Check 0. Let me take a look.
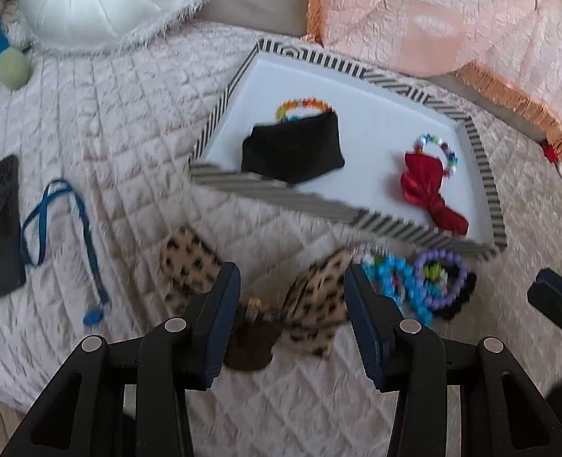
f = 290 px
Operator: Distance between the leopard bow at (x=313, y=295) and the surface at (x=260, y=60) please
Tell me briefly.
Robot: Estimated: 324mm.
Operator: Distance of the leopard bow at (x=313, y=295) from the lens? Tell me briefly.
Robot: Approximately 174mm.
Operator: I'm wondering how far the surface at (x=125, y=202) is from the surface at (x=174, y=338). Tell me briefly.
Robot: Best guess: 196mm.
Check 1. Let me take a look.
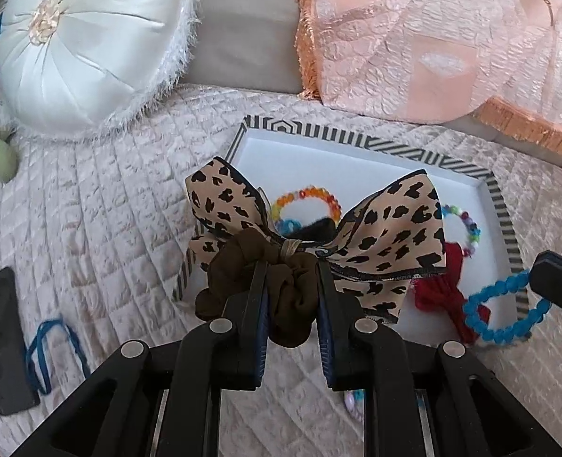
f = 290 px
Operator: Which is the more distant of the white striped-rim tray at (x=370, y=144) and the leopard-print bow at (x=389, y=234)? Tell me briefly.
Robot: It's the white striped-rim tray.
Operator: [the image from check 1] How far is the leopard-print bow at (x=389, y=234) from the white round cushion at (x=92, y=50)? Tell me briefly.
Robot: Looks like 379mm.
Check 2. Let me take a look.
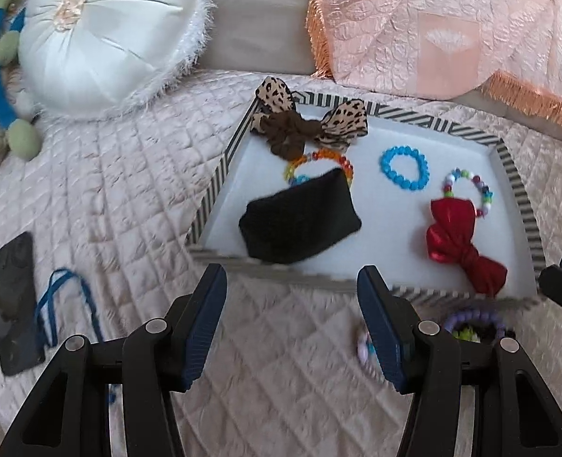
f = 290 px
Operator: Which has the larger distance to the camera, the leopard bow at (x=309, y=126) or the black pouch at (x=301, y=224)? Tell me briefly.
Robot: That would be the leopard bow.
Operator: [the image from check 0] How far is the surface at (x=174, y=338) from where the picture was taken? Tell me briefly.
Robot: Depth: 74mm.
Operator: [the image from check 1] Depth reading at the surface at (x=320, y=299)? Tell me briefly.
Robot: It's roughly 98mm from the lens.
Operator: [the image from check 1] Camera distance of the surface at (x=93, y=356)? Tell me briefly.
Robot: The camera is 188mm from the surface at (x=93, y=356).
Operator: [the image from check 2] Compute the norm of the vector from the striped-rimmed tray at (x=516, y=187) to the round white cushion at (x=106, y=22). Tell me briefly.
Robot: The distance is about 567mm.
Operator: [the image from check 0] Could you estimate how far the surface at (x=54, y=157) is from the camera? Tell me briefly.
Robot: 232mm.
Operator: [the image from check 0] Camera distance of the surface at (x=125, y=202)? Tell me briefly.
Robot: It's about 230mm away.
